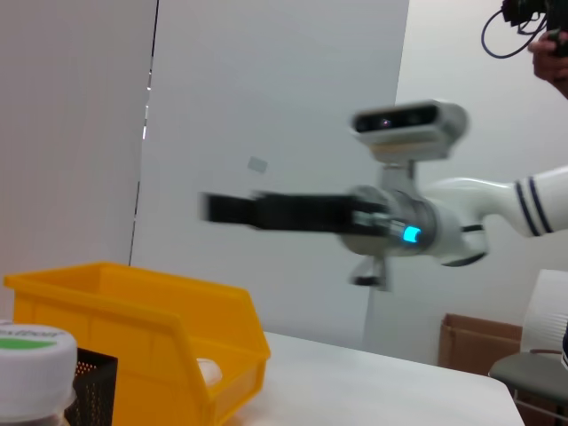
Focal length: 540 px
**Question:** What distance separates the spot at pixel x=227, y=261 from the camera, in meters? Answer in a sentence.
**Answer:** The estimated depth of the spot at pixel x=227, y=261 from the camera is 0.881 m.

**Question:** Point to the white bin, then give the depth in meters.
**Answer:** This photo doesn't show any white bin.

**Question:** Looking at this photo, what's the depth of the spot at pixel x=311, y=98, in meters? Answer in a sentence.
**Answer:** The camera sees the spot at pixel x=311, y=98 at a depth of 0.840 m.

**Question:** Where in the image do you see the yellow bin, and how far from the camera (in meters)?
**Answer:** x=133, y=320, 0.451 m

